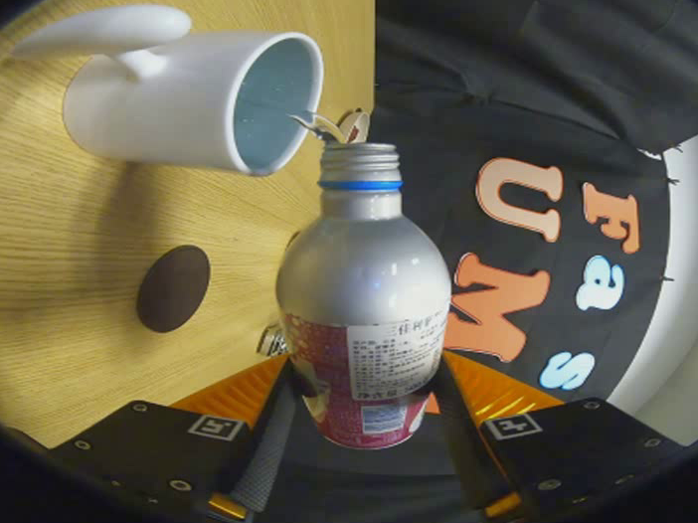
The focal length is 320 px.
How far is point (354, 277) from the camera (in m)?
0.096
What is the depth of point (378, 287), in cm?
9.6
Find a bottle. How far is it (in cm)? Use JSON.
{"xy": [364, 287], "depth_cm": 9.5}
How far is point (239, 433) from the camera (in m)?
0.067
